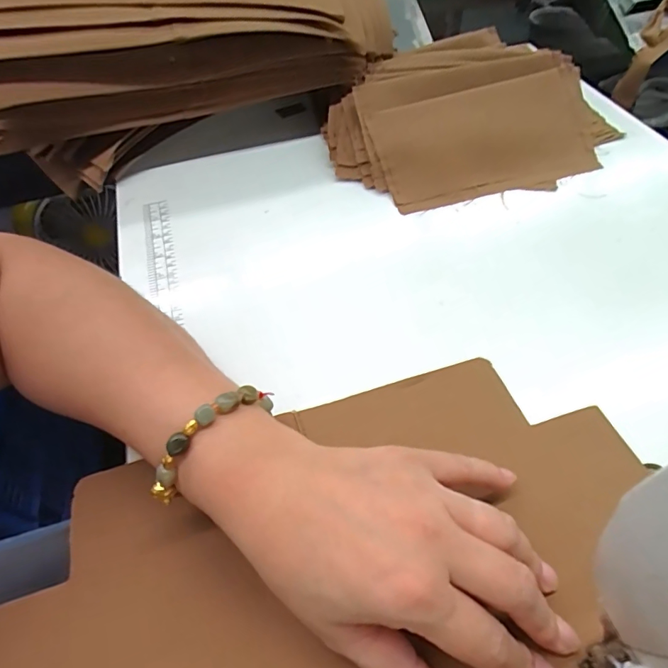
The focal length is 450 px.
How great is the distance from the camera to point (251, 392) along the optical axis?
240mm

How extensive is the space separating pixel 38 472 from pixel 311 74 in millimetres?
761

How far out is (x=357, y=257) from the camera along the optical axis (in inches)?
17.10

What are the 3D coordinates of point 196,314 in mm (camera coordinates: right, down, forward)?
(-139, -20, 453)

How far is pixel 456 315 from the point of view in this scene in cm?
46.6

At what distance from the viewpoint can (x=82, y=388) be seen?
9.50 inches

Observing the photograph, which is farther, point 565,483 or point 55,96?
point 55,96

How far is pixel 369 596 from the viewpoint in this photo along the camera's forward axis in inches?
6.85

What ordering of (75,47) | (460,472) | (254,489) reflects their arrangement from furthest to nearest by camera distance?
(75,47)
(460,472)
(254,489)

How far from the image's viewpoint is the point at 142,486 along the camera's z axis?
259 mm

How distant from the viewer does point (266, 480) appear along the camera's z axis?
0.203 metres

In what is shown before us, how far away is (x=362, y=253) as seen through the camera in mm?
430

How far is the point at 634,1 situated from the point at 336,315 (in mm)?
792

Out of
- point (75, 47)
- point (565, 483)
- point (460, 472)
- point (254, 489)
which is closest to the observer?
point (254, 489)

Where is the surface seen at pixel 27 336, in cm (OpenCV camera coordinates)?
(-16.5, 0.1, 24.1)

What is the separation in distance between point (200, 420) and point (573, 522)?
8.67 inches

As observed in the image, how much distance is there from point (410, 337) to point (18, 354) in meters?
0.350

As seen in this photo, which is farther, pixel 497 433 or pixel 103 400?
pixel 497 433

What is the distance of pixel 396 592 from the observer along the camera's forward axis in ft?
0.562

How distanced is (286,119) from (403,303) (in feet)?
0.780

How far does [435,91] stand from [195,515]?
16.20 inches

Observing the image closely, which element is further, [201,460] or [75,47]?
[75,47]

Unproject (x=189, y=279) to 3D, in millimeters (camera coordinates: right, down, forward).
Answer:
(-139, -52, 429)
